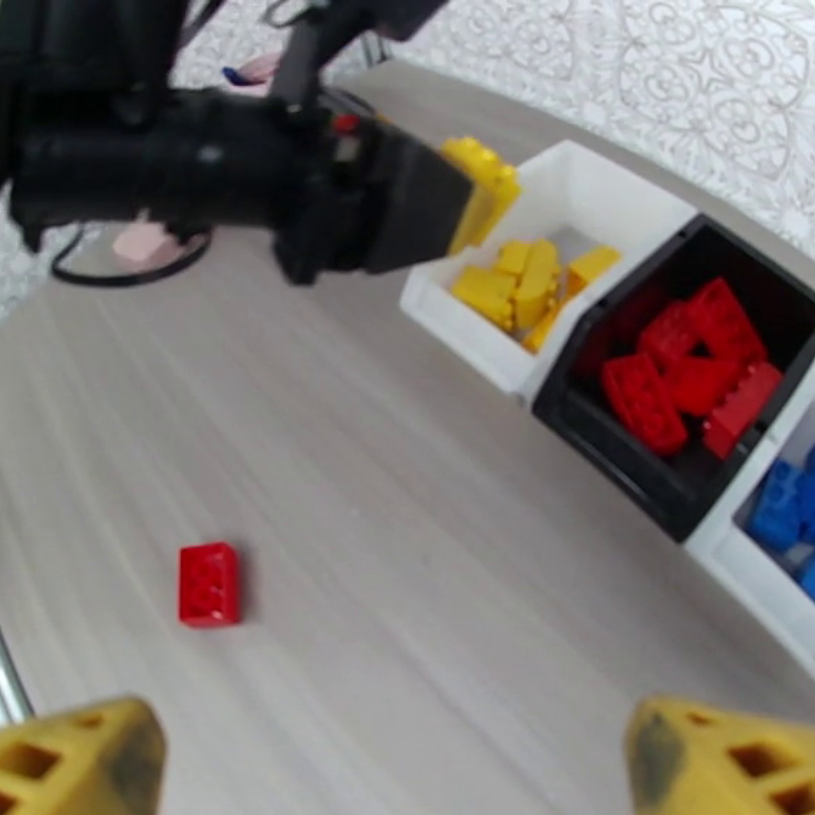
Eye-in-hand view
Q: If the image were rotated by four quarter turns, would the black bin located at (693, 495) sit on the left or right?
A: right
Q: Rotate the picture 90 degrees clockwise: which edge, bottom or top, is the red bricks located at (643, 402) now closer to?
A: bottom
